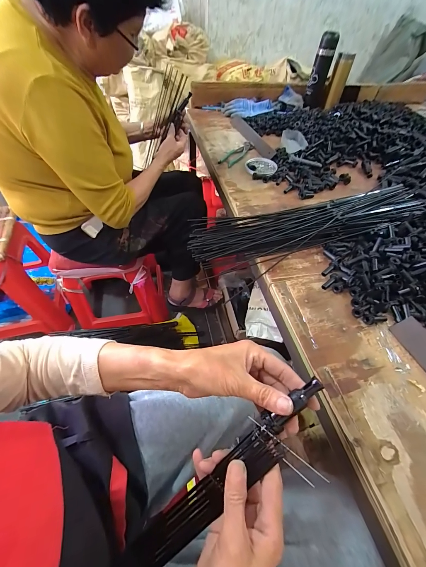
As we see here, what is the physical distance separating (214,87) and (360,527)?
1.23m

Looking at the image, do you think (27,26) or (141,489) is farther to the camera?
(27,26)

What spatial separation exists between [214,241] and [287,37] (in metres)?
2.49

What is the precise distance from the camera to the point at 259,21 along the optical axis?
1879 mm

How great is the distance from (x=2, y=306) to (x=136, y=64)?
156.4cm

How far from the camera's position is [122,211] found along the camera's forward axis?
0.64m

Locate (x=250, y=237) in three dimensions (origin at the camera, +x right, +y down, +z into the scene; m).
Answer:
(0.075, -0.092, 0.497)

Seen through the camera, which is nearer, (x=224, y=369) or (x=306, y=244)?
(x=224, y=369)

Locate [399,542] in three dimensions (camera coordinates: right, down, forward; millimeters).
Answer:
(190, 264, 252)

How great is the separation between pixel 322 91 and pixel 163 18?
4.622 ft

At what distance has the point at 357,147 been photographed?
76.3cm

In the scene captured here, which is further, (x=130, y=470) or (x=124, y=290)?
(x=124, y=290)

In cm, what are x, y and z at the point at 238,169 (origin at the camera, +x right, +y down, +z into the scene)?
(7.2, -32.5, 70.7)

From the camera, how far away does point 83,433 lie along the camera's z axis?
36.6 centimetres

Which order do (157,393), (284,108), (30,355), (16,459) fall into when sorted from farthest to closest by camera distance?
(284,108)
(157,393)
(30,355)
(16,459)

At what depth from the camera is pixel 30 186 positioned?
596mm

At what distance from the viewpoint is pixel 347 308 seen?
0.43m

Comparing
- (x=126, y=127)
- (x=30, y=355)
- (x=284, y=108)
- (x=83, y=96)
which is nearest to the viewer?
(x=30, y=355)

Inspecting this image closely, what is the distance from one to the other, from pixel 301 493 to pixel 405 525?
12.7 centimetres

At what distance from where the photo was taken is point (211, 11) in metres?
1.95

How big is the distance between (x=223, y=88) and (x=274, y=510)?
46.45 inches

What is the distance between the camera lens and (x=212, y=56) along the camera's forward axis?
193.2 centimetres

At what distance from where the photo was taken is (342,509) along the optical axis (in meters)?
0.32
